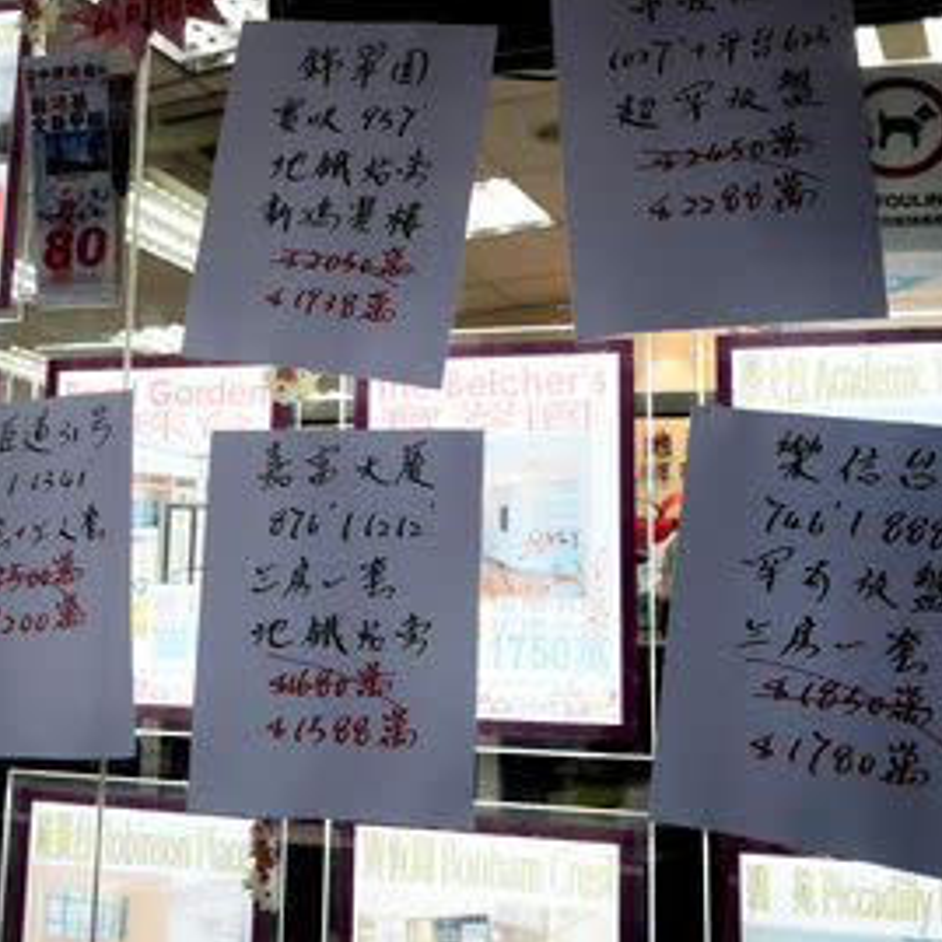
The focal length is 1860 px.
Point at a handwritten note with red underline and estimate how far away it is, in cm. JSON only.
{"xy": [845, 639], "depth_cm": 120.0}
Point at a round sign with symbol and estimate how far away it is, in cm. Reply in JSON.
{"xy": [908, 127], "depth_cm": 128.5}
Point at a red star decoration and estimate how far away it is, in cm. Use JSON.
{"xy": [159, 1], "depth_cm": 144.6}
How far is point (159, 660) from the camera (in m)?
1.371
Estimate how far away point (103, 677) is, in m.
1.346
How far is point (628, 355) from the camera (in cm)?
132.2
